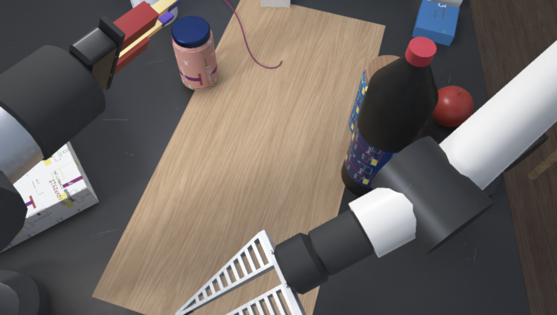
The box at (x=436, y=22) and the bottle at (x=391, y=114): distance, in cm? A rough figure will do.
47 centimetres.

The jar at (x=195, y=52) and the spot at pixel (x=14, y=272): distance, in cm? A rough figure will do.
43 centimetres.

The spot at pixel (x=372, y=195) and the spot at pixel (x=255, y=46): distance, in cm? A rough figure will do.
57 centimetres.

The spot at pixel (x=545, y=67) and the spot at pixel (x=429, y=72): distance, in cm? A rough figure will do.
12 centimetres.

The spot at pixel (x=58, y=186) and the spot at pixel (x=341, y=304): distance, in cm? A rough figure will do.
46 centimetres.

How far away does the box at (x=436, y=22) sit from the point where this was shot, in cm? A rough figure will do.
90 centimetres.

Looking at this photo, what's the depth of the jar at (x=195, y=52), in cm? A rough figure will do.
74 centimetres.

